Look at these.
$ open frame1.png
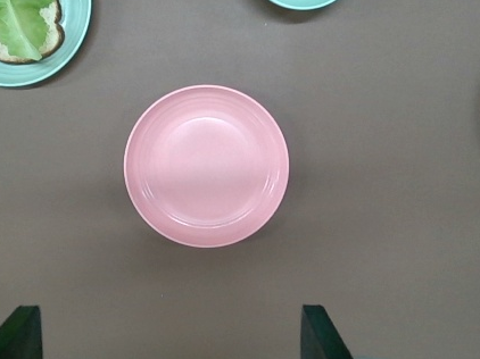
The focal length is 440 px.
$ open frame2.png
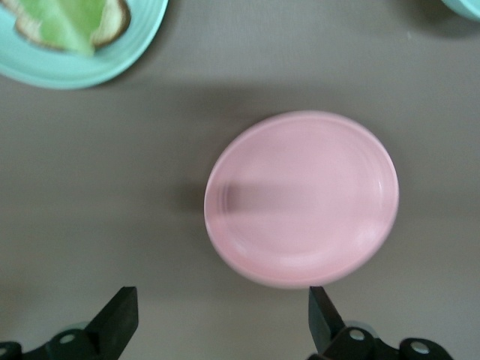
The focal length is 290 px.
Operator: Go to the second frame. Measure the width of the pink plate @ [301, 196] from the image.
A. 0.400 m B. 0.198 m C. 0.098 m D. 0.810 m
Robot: B
